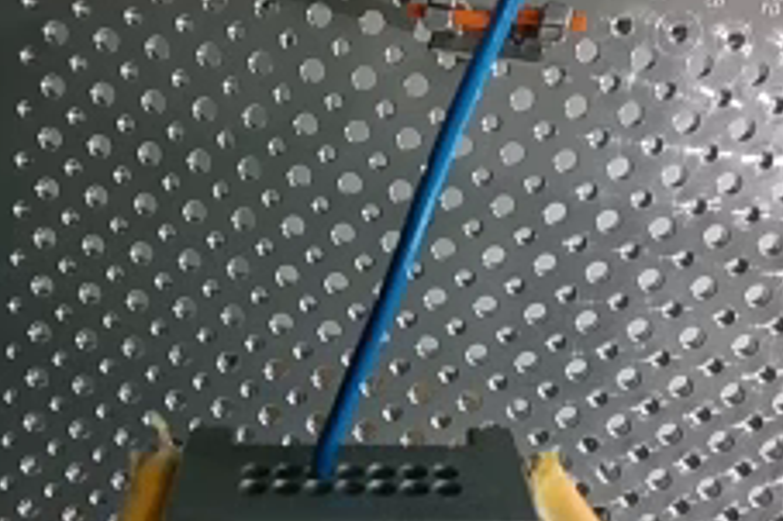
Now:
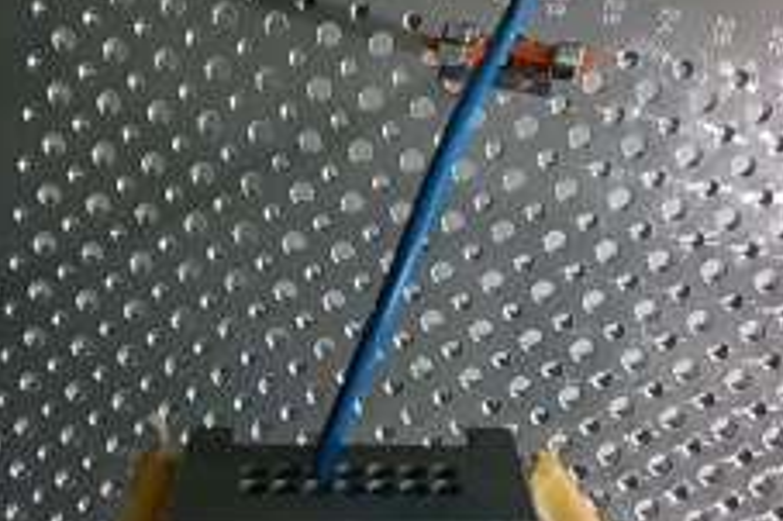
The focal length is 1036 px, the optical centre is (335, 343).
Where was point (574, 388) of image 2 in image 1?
[580, 360]
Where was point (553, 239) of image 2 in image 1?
[553, 212]
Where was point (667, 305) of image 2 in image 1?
[671, 273]
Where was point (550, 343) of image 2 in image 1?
[554, 316]
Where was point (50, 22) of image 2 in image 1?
[40, 16]
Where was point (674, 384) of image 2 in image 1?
[681, 353]
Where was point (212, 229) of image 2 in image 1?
[211, 216]
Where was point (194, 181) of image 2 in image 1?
[191, 169]
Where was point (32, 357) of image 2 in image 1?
[38, 352]
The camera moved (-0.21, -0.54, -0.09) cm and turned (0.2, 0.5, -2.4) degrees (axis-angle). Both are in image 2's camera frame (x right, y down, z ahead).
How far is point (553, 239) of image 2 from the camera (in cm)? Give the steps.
In image 1: (553, 212)
Lens distortion: small
With the camera's turn undone = (553, 212) rotated by (-0.2, -0.5, 2.4) degrees = (549, 225)
Shift in y = 225 - 239 = -14 px
Pixels from centre = 225 - 343 = -118 px
Depth = (focal length * move down - pixels from centre * move ahead) / shift = (1036 * (-0.54) - (-118) * (-0.09)) / (-14) = (-559.44 - 10.62) / (-14) = -570.06 / (-14) = 40.7 cm
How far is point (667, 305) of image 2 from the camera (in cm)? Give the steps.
In image 1: (671, 273)
Lens distortion: small
With the camera's turn undone = (671, 273) rotated by (-0.2, -0.5, 2.4) degrees = (664, 291)
Shift in y = 291 - 305 = -14 px
Pixels from centre = 291 - 343 = -52 px
Depth = (focal length * move down - pixels from centre * move ahead) / shift = (1036 * (-0.54) - (-52) * (-0.09)) / (-14) = (-559.44 - 4.68) / (-14) = -564.12 / (-14) = 40.3 cm
